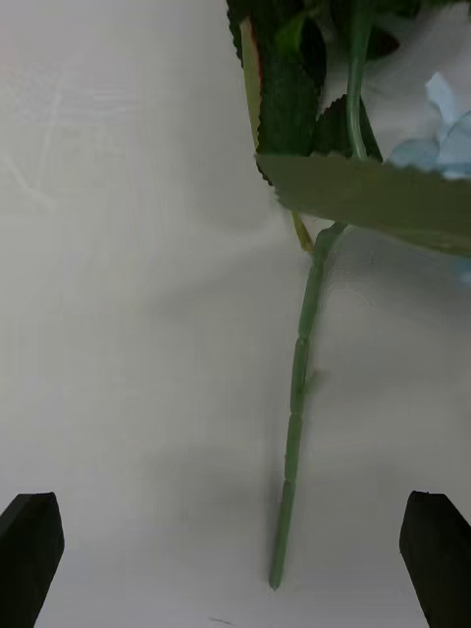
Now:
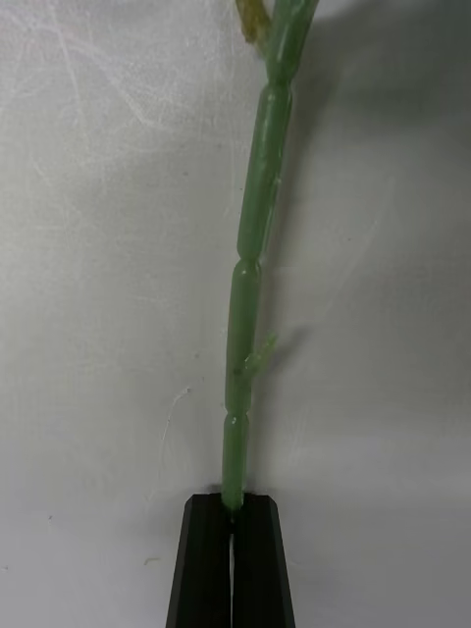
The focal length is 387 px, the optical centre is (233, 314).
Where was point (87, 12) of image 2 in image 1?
[198, 217]
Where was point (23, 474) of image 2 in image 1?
[105, 457]
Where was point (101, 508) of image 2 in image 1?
[154, 480]
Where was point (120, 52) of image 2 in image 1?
[210, 234]
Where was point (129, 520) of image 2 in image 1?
[171, 488]
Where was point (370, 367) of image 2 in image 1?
[318, 389]
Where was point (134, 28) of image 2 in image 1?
[218, 226]
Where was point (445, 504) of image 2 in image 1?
[357, 469]
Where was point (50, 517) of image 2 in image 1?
[117, 489]
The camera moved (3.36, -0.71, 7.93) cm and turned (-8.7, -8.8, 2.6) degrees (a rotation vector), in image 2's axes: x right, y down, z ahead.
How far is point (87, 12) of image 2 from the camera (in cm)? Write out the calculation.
Match in image 1: (198, 217)
Lens distortion: too large to triangulate
Depth ≈ 7.0 cm
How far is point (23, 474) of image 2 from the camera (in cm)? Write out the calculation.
Match in image 1: (105, 457)
Lens distortion: small
With the camera's turn undone = (105, 457) rotated by (8.7, 8.8, -2.6) degrees = (177, 393)
Shift in x = 177 − 23 = 154 px
Pixels from centre = 177 − 233 = -56 px
Depth = (focal length × move right − pixels from centre × move ahead) / shift = (387 × 3.36 − (-56) × 7.93) / 154 = (1300.32 − (-444.08)) / 154 = 1744.4 / 154 = 11.3 cm
